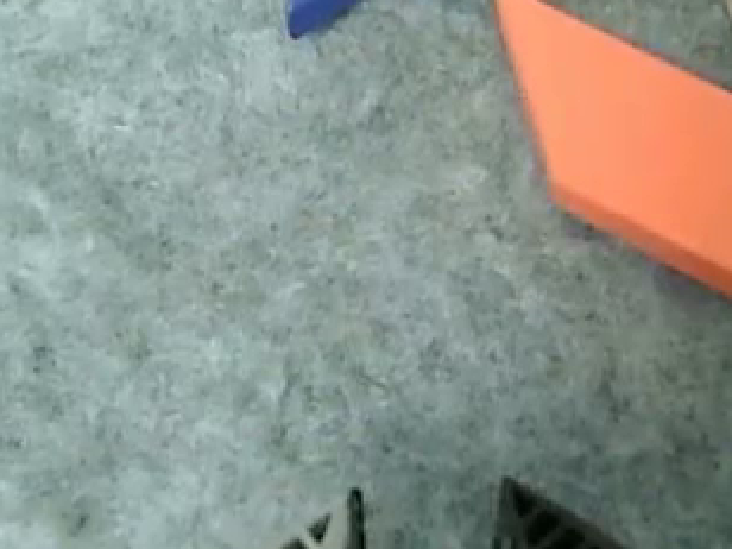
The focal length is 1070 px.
Between the spot at (426, 507) and the spot at (103, 224), the lens is nearest to the spot at (426, 507).
The estimated depth of the spot at (609, 317) from the camera is 15.6 centimeters.
The camera is separated from the spot at (317, 98) by 17.6 centimeters.
The spot at (248, 217) is at a depth of 17.1 centimeters.
From the viewpoint of this photo, the spot at (72, 262) is 17.2 centimeters away.
